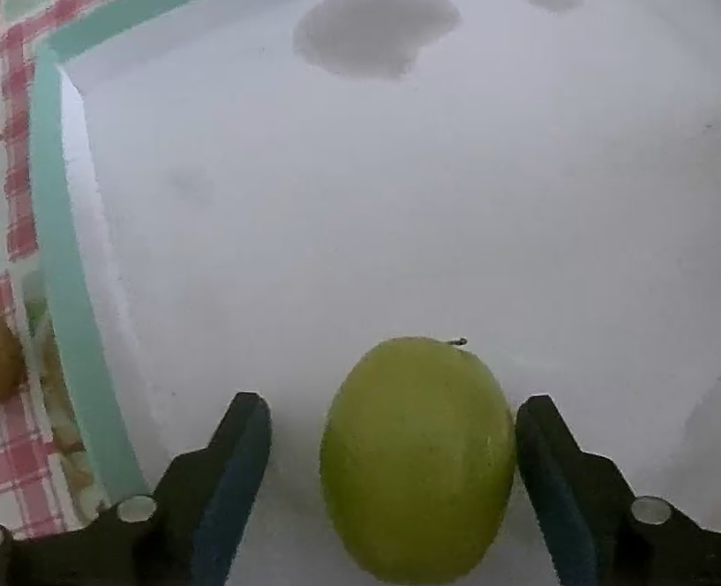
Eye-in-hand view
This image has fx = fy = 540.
Which is closer to where the photo was taken from, the spot at (654,516) or the spot at (717,323)? Reply in plain English.

Of the spot at (654,516) and the spot at (717,323), the shallower in depth is the spot at (654,516).

Work out how far the spot at (697,540) is from the spot at (717,323). Reply in plain English.

The actual distance between the spot at (697,540) and the spot at (717,323) is close to 9.3cm.

Need the farther of the spot at (693,223) and the spot at (697,540) from the camera. Reply in plain English.

When the spot at (693,223) and the spot at (697,540) are compared by camera distance, the farther is the spot at (693,223).

Give me the depth of the spot at (563,426). Reply in plain English.

The spot at (563,426) appears at a camera distance of 9.9cm.

Given 40cm, is the spot at (537,70) nearer the camera than that?

Yes.

